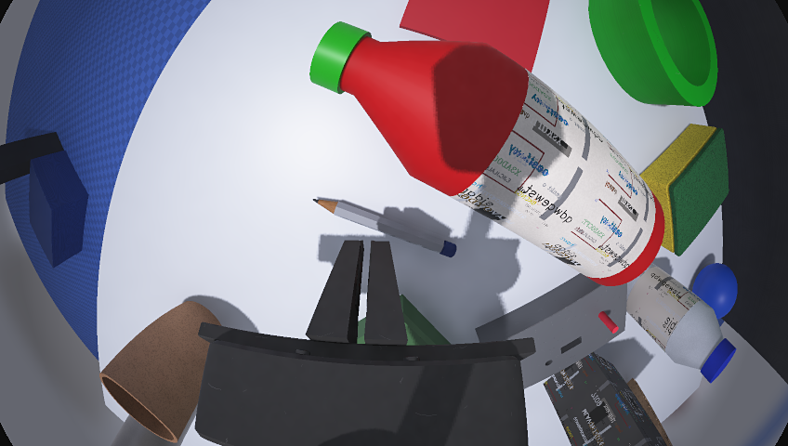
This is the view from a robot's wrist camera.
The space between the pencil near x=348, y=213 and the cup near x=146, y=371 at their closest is 140 millimetres.
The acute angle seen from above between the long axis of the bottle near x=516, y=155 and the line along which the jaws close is 26°.
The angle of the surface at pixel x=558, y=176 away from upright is 84°.
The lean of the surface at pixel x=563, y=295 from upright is 0°.
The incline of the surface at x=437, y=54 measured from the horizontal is 41°.
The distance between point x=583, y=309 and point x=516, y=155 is 147 millimetres.
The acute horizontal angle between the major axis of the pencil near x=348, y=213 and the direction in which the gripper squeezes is 20°.
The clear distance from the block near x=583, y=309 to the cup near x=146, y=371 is 201 millimetres.
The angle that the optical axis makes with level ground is 70°.
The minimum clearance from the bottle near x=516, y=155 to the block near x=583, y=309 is 24 millimetres.
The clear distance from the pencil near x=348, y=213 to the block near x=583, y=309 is 68 millimetres.
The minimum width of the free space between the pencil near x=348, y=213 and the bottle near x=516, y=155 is 33 millimetres.
